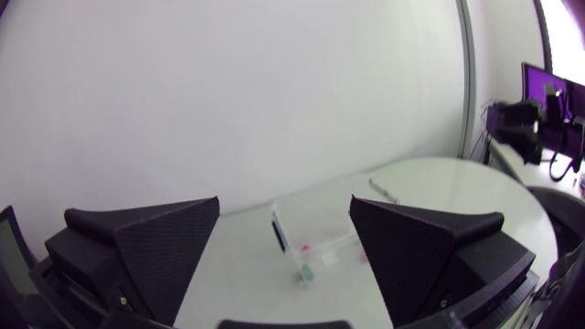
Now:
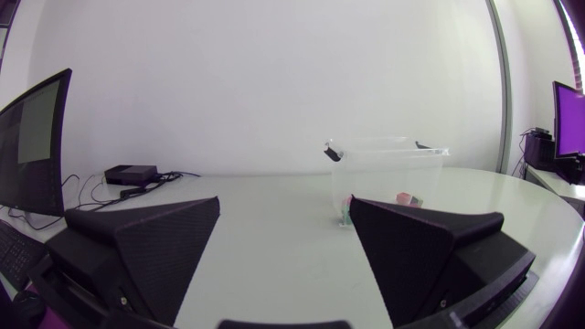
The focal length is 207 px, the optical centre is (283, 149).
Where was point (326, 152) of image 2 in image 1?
[274, 228]
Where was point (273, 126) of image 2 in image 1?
[215, 169]
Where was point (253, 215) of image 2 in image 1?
[223, 281]
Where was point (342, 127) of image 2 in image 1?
[287, 153]
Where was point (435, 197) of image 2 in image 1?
hidden
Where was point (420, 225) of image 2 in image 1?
on the gripper
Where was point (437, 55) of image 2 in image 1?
[390, 45]
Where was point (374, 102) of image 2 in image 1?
[319, 118]
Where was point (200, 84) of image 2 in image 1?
[129, 143]
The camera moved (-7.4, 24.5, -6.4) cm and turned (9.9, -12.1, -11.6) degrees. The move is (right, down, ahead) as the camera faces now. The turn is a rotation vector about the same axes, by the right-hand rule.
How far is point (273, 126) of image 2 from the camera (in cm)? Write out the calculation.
Match in image 1: (215, 169)
Lens distortion: small
With the camera's turn undone = (215, 169) rotated by (-9.9, 12.1, 11.6) degrees = (254, 194)
Shift in y = 194 - 126 = 68 px
Pixels from centre = 194 - 149 = 45 px
Depth = (focal length * move down - pixels from centre * move ahead) / shift = (207 * 24.5 - 45 * (-6.4)) / 68 = (5071.5 - (-288)) / 68 = 5359.5 / 68 = 78.8 cm
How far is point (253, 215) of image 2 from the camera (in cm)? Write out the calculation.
Match in image 1: (223, 281)
Lens distortion: too large to triangulate
Depth by eye: about 50.0 cm
